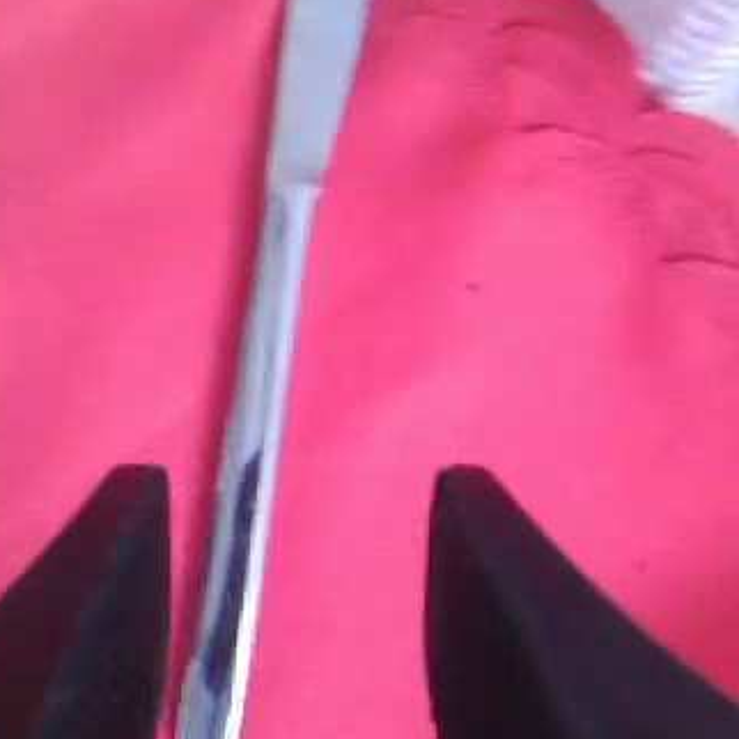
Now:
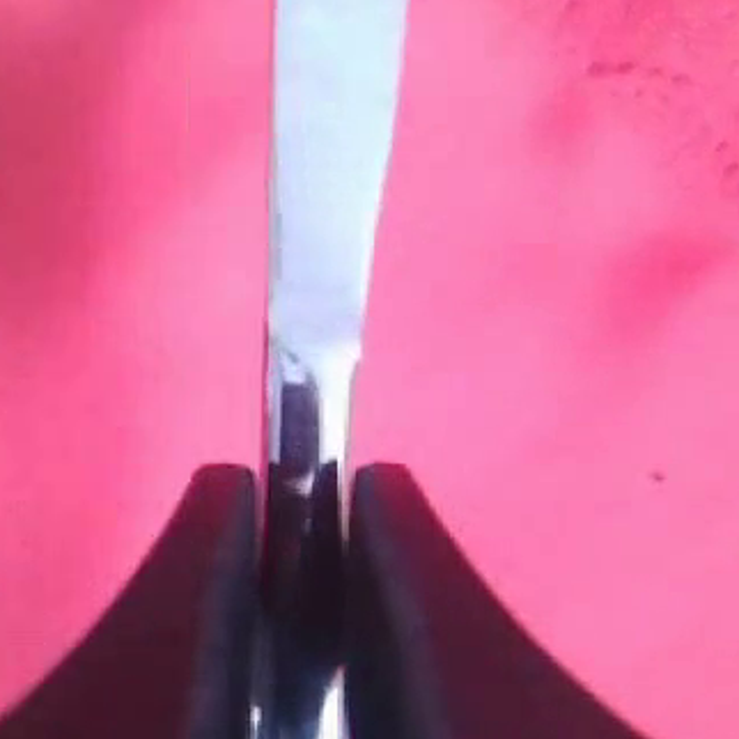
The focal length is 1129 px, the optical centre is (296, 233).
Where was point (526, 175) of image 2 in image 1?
[353, 97]
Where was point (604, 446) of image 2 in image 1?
[428, 274]
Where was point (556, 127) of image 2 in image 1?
[370, 61]
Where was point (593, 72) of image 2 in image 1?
[390, 21]
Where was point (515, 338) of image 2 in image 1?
[358, 208]
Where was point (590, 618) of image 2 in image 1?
[430, 392]
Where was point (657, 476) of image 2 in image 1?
[473, 286]
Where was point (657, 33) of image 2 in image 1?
out of view
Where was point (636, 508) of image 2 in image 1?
[456, 314]
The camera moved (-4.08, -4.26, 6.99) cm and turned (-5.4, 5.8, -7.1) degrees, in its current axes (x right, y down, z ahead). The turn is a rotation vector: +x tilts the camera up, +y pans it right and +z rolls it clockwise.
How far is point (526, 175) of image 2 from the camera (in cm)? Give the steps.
In image 1: (353, 97)
Lens distortion: small
Corrected for the turn = (353, 97) rotated by (5.4, -5.8, 7.1) degrees = (262, -11)
Shift in x = 262 − 526 = -264 px
Pixels from centre = 262 − 296 = -34 px
Depth = (focal length × move right − pixels from centre × move ahead) ÷ shift = (1129 × (-4.08) − (-34) × 6.99) ÷ (-264) = (-4606.32 − (-237.66)) ÷ (-264) = -4368.66 ÷ (-264) = 16.5 cm
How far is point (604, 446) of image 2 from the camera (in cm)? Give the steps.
In image 1: (428, 274)
Lens distortion: small
Corrected for the turn = (428, 274) rotated by (5.4, -5.8, 7.1) degrees = (314, 177)
Shift in x = 314 − 604 = -290 px
Pixels from centre = 314 − 296 = 18 px
Depth = (focal length × move right − pixels from centre × move ahead) ÷ shift = (1129 × (-4.08) − 18 × 6.99) ÷ (-290) = (-4606.32 − 125.82) ÷ (-290) = -4732.14 ÷ (-290) = 16.3 cm
